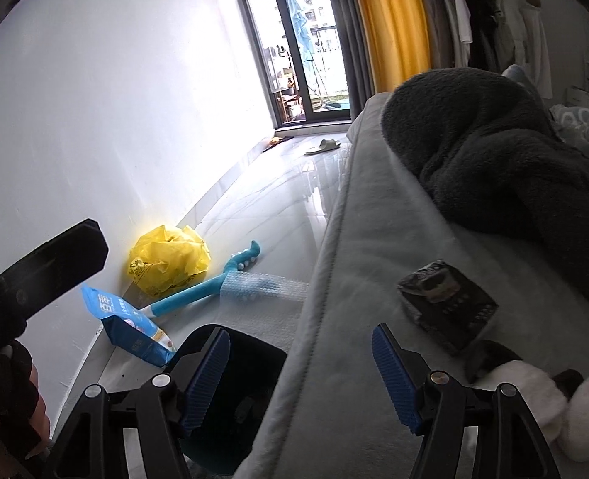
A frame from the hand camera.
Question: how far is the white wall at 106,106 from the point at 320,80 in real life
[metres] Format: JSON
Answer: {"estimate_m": 1.758}

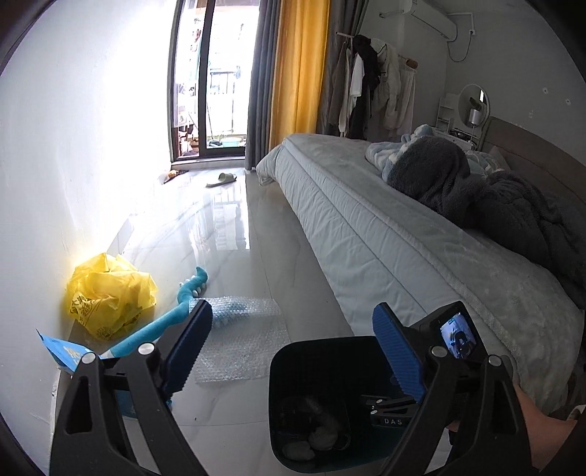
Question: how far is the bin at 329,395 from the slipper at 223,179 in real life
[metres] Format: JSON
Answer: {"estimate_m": 1.566}

